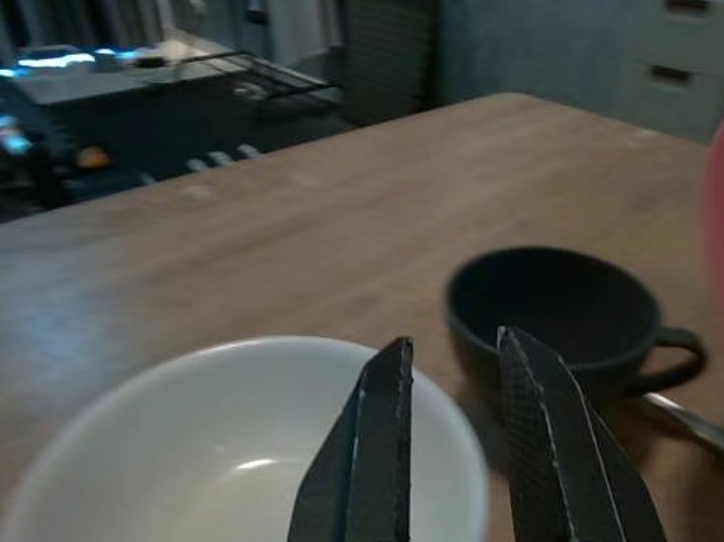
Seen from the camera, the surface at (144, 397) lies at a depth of 0.251 m.
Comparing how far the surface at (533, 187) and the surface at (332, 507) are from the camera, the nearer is the surface at (332, 507).
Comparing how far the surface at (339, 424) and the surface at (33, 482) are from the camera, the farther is the surface at (33, 482).
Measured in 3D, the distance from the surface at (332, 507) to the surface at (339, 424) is 0.014 m.
